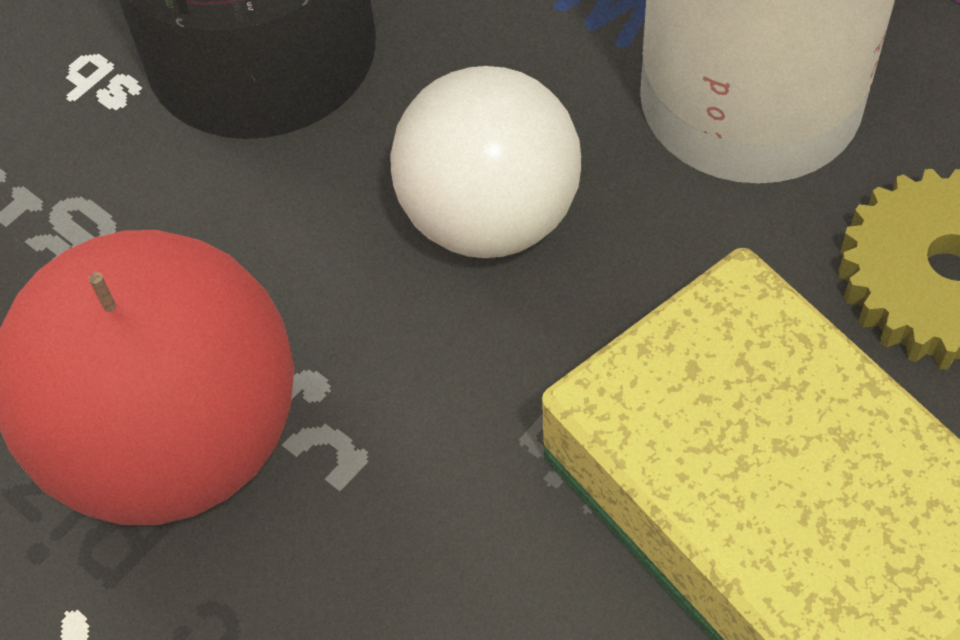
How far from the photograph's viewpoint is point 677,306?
1.008 ft

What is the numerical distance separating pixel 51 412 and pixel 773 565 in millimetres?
138

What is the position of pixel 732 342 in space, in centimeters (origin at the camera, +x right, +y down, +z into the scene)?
(5.1, 0.5, 30.2)

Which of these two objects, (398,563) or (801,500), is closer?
(801,500)

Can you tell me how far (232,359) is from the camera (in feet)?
0.937

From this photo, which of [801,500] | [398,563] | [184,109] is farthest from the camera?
[184,109]

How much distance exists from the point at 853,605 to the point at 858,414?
0.039 m

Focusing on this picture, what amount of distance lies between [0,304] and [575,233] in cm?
13.6

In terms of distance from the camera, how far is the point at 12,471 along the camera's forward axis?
32.7 cm

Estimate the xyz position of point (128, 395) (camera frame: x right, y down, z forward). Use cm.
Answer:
(-6.5, 1.4, 27.7)

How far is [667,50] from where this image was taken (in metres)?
0.336

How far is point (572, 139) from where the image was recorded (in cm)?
32.8

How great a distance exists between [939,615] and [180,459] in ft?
0.469

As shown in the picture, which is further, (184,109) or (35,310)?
(184,109)

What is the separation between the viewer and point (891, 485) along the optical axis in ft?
0.934

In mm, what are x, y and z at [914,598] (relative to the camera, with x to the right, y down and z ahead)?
(79, 51, 273)

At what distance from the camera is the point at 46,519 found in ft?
1.054

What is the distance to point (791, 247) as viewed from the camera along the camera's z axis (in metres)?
0.347

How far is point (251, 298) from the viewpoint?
29.6 centimetres

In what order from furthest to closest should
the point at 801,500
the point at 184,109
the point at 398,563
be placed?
the point at 184,109, the point at 398,563, the point at 801,500

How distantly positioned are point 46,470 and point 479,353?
99mm

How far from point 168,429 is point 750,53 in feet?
0.474
